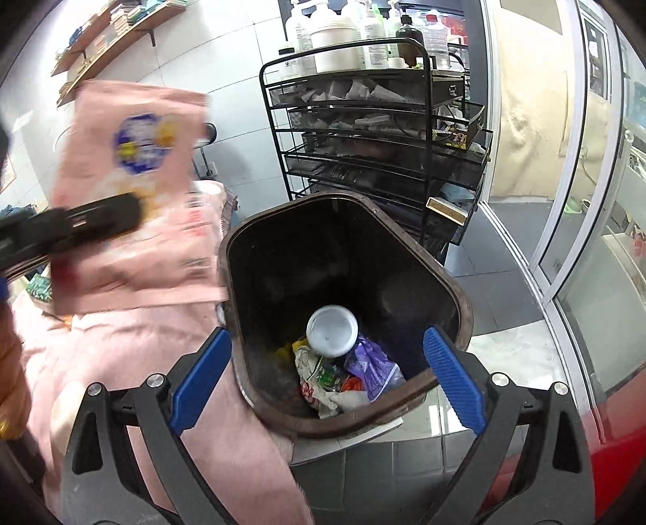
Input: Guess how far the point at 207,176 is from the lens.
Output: About 125.7 cm from the camera.
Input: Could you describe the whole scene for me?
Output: A gripper with blue pads is held over a dark open bin containing a few pieces of rubbish, while a pink packet is held up on the left. Behind the bin stands a black tiered rack with bottles on top, next to a white-framed glass door. The wall has white tiles and wooden shelves, and the floor is tiled in grey and white.
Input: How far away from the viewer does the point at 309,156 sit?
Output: It's 66.3 cm away.
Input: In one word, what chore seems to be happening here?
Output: Cleaning
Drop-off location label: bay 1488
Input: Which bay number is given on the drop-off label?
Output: Bay 1488
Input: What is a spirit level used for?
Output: A spirit level is used to check whether a surface is perfectly horizontal or vertical.
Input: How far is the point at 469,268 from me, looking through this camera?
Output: The depth is 100.9 cm.
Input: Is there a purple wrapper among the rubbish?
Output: Yes, there is a shiny purple wrapper in with the rubbish.
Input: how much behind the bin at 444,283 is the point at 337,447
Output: Estimated 14.9 cm.
